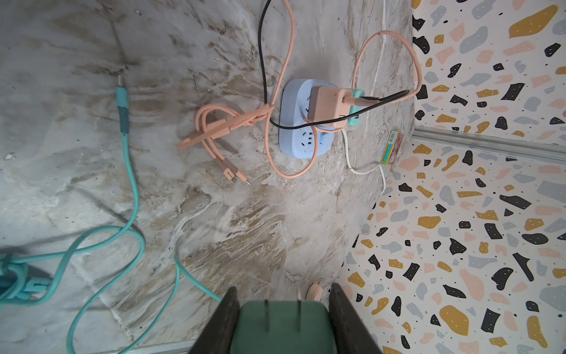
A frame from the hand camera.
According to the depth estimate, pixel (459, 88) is 54.1 cm from the camera.
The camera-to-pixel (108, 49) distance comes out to 14.1 cm.
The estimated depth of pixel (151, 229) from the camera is 20.3 cm.
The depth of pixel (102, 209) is 17.0 cm.
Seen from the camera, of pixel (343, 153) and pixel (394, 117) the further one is pixel (394, 117).
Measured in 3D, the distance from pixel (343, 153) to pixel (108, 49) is 37.6 cm.
